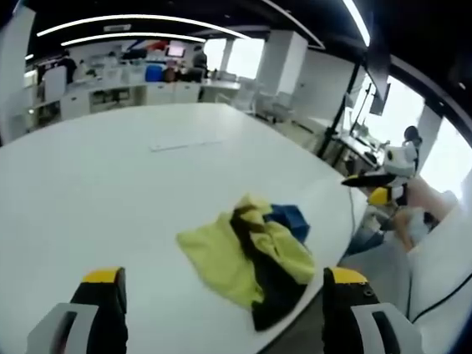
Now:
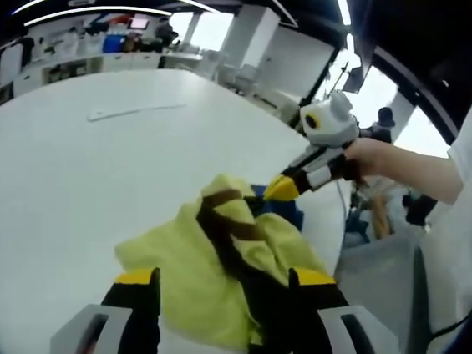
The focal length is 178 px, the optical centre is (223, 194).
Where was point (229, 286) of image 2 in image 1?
[245, 263]
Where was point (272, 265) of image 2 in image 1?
[272, 250]
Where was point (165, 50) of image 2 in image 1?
[204, 80]
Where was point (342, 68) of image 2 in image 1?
[366, 91]
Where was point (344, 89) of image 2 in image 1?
[371, 111]
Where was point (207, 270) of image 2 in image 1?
[233, 252]
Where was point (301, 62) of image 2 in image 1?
[332, 85]
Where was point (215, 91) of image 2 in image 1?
[252, 125]
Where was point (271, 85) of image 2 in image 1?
[306, 111]
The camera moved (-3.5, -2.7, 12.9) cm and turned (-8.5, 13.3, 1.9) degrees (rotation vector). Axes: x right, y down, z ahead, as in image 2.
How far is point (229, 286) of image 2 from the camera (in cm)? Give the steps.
In image 1: (245, 263)
Lens distortion: too large to triangulate
Estimated depth ~ 18.1 cm
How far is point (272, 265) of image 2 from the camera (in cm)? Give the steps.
In image 1: (272, 250)
Lens distortion: too large to triangulate
Estimated depth ~ 16.9 cm
